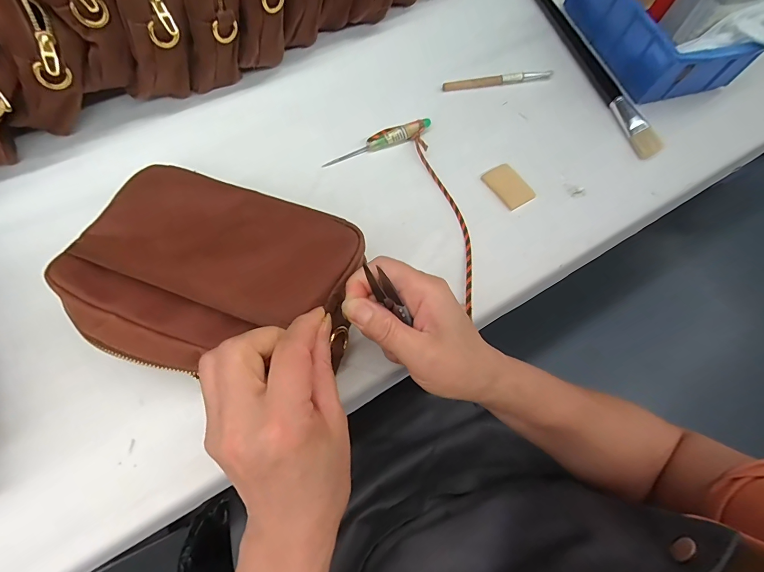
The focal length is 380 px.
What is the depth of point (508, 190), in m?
0.366
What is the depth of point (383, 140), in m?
0.368
